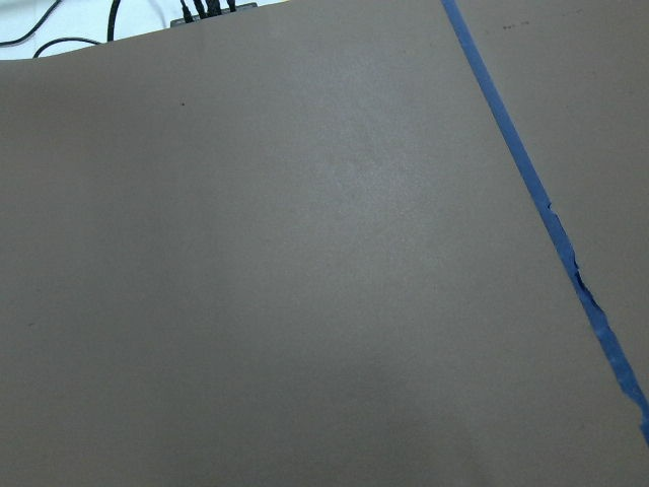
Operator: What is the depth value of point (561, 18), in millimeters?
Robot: 355 millimeters
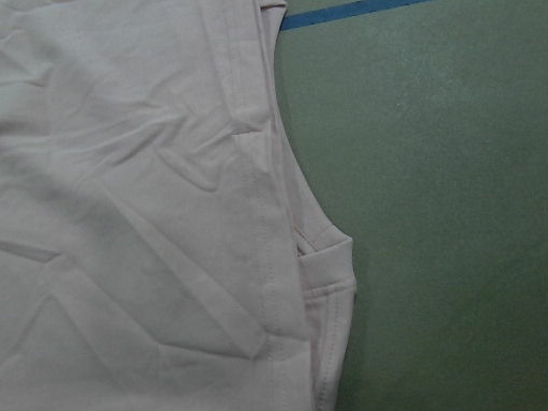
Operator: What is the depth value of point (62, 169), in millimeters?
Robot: 282 millimeters
